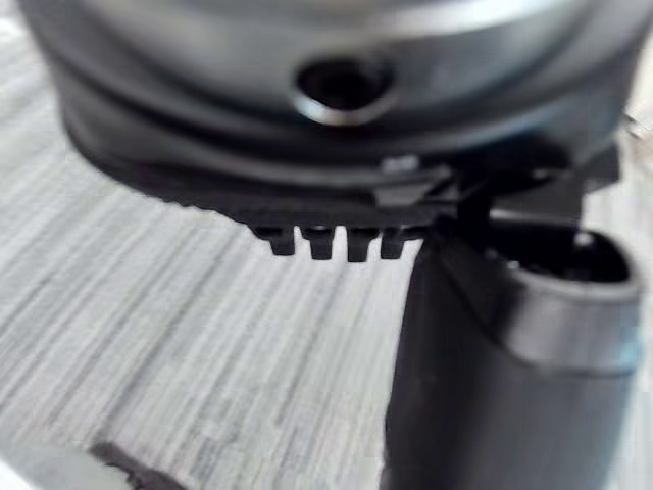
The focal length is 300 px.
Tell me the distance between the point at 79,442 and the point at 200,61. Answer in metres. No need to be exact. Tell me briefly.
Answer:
roughly 0.60 m
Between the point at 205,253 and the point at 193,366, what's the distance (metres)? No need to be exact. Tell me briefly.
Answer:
~0.20 m
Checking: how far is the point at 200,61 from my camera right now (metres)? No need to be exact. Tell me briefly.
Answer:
Its depth is about 0.04 m.
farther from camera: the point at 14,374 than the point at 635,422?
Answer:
No.
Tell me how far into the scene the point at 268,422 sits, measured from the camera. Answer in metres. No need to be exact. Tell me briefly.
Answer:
Estimated at 0.51 m.
